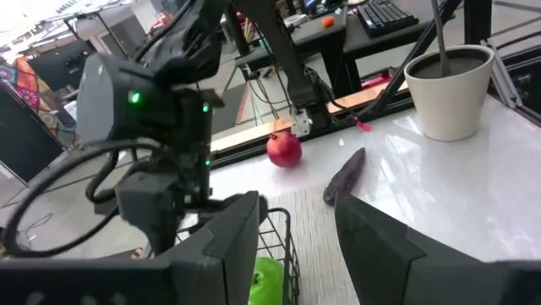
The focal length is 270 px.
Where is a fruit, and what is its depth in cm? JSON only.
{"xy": [284, 151], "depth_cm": 59.8}
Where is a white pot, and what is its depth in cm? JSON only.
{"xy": [450, 97], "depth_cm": 44.8}
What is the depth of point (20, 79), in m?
3.84
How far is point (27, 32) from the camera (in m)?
3.86
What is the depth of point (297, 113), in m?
0.79
